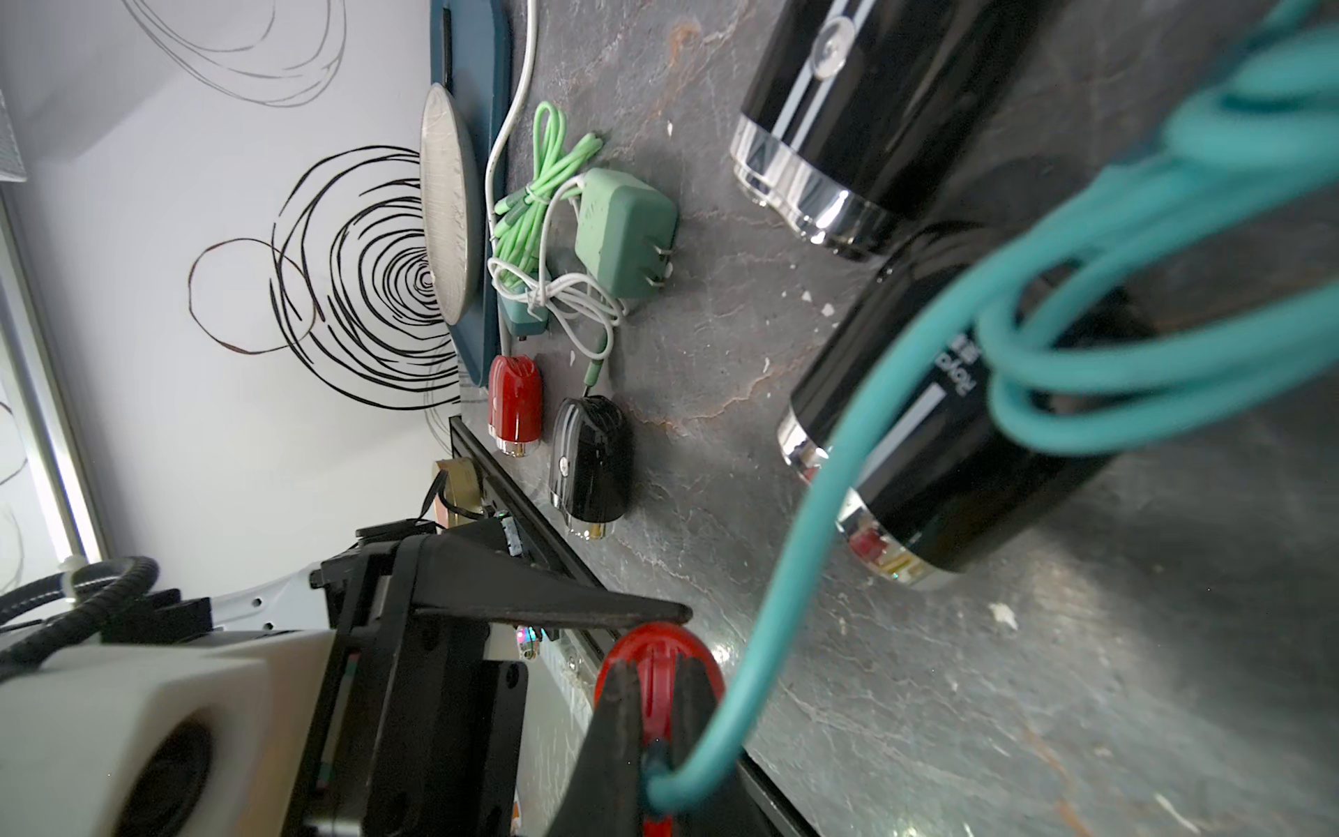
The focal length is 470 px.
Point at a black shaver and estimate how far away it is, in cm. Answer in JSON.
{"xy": [881, 79], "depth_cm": 9.5}
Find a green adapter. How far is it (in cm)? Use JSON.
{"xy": [630, 216], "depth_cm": 19.1}
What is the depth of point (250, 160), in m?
0.519
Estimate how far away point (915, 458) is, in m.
0.095
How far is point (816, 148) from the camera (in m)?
0.105
